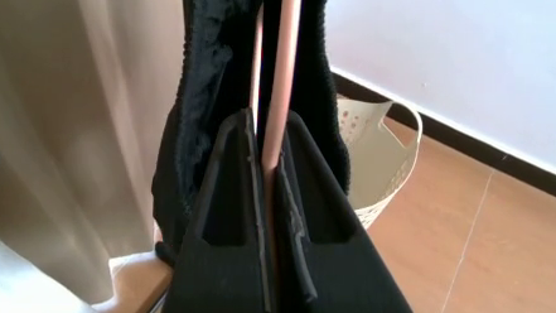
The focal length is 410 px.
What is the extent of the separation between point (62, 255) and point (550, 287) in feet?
4.71

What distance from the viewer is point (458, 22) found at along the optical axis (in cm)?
136.0

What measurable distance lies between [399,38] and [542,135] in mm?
582

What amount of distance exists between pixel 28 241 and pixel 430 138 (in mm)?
1503

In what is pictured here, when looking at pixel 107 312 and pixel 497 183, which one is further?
pixel 497 183

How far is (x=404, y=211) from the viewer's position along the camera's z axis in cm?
151.7

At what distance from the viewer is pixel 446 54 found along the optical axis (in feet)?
4.78

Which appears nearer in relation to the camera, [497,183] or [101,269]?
[101,269]

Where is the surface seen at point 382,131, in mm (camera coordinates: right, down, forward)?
(308, -75, 1286)

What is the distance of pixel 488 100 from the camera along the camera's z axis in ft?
4.93

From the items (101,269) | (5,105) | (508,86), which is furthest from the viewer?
(508,86)

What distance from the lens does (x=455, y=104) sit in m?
1.57

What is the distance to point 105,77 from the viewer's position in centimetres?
66.5

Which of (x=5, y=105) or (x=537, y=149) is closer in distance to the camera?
(x=5, y=105)

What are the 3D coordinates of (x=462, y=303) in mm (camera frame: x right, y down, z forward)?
(553, 447, 1343)

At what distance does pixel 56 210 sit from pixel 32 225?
60 millimetres

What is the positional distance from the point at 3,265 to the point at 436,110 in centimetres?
151.9

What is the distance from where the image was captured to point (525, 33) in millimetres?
1295

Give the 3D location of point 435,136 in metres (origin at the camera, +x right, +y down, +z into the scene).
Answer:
(0.613, -0.079, 1.708)

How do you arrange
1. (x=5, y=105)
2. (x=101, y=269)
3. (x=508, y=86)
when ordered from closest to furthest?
(x=5, y=105), (x=101, y=269), (x=508, y=86)

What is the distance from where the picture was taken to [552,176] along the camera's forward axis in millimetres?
1574

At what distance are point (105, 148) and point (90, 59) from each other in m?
0.22

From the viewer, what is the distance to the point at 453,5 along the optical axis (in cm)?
133.0
